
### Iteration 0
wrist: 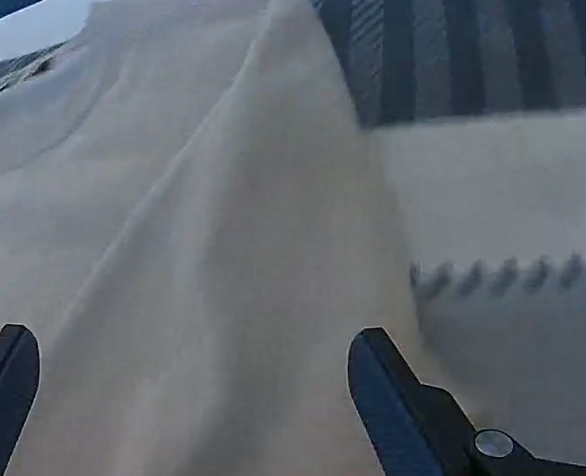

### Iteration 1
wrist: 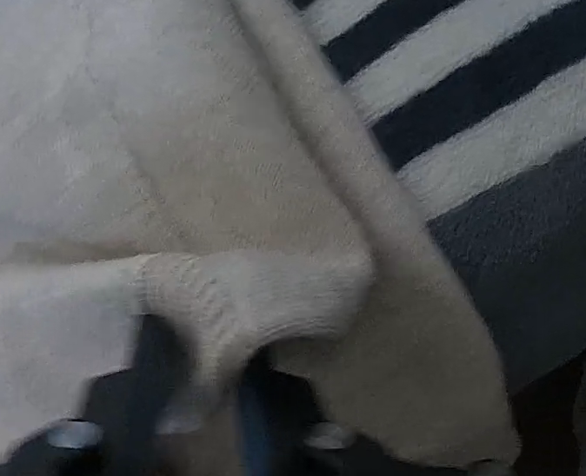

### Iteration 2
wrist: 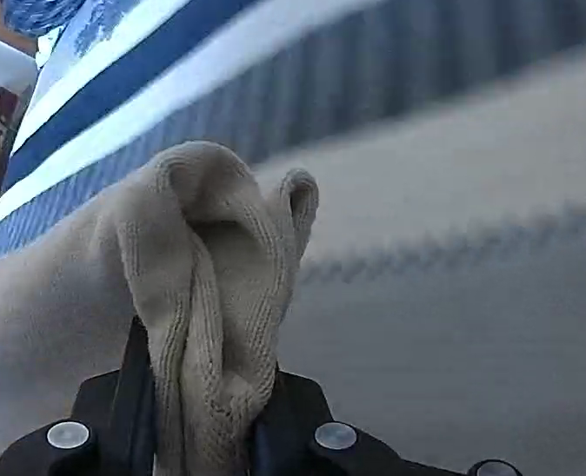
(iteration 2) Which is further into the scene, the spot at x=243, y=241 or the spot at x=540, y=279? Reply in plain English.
Seen from the camera, of the spot at x=243, y=241 and the spot at x=540, y=279 the further one is the spot at x=540, y=279.
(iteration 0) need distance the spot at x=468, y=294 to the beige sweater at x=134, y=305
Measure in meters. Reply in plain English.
The 3D distance between the spot at x=468, y=294 and the beige sweater at x=134, y=305 comes to 0.139 m.
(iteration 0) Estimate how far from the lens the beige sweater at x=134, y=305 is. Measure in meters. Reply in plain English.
The beige sweater at x=134, y=305 appears at a camera distance of 0.224 m.
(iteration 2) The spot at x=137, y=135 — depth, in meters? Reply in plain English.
The distance between the lens and the spot at x=137, y=135 is 0.495 m.
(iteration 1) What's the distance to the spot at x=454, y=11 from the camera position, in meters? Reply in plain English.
The depth at the spot at x=454, y=11 is 0.105 m.
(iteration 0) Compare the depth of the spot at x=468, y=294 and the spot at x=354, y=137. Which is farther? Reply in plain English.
Comparing the spot at x=468, y=294 with the spot at x=354, y=137, the object at greater depth is the spot at x=354, y=137.
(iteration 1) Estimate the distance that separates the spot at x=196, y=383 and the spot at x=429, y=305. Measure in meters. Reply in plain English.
The distance separating the spot at x=196, y=383 and the spot at x=429, y=305 is roughly 0.052 m.
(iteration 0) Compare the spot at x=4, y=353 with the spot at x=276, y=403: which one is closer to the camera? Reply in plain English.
Of the spot at x=4, y=353 and the spot at x=276, y=403, the lower depth value goes to the spot at x=4, y=353.
